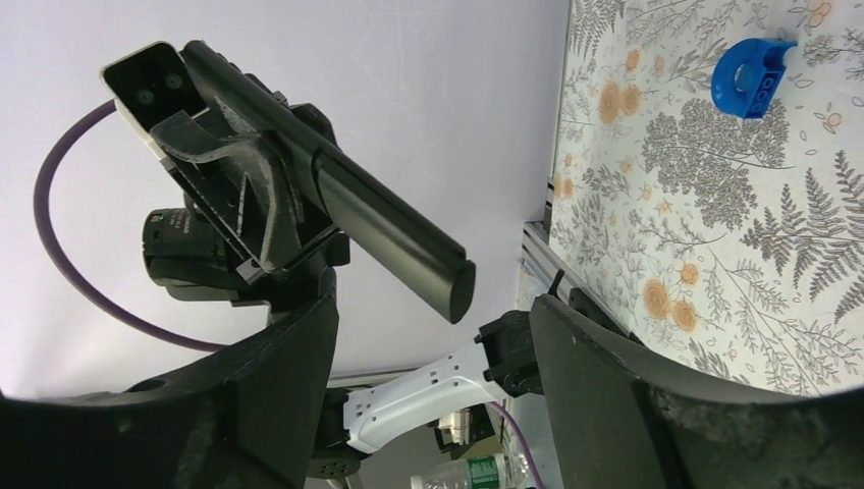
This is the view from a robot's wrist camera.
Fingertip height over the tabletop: 0.254 m
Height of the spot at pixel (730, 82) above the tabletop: 0.030 m
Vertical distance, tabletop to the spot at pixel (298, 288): 0.331 m
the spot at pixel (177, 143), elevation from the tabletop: 0.365 m
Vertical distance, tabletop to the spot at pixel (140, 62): 0.393 m
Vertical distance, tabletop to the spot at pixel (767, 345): 0.000 m
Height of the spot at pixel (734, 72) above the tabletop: 0.029 m
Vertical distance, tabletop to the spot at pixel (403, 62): 0.207 m
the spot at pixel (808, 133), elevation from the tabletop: 0.000 m
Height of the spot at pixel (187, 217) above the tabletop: 0.397 m
